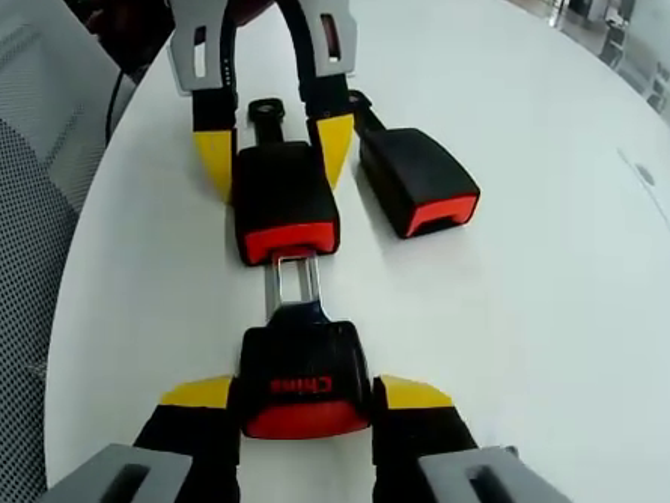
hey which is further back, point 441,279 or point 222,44 Point 441,279.
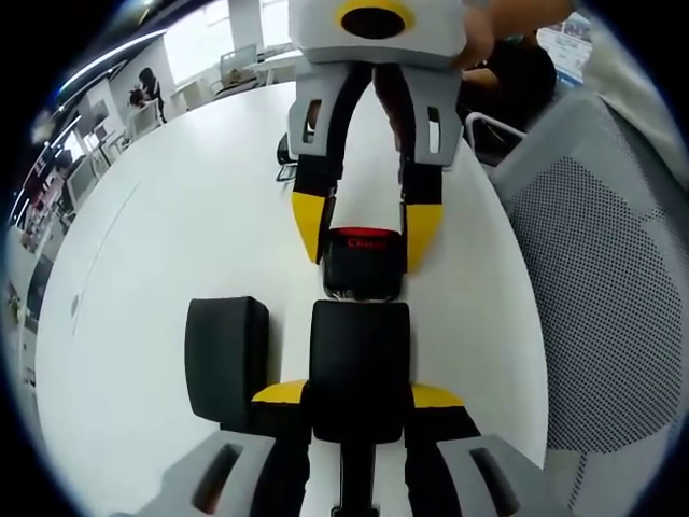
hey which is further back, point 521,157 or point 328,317 Point 521,157.
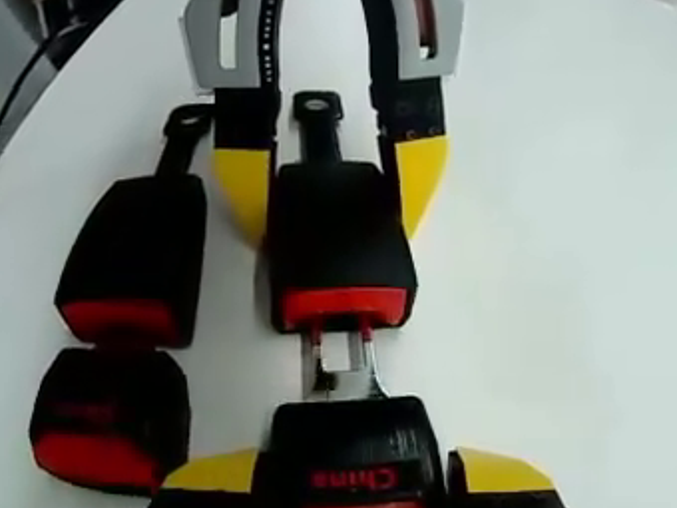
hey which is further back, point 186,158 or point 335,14 Point 335,14.
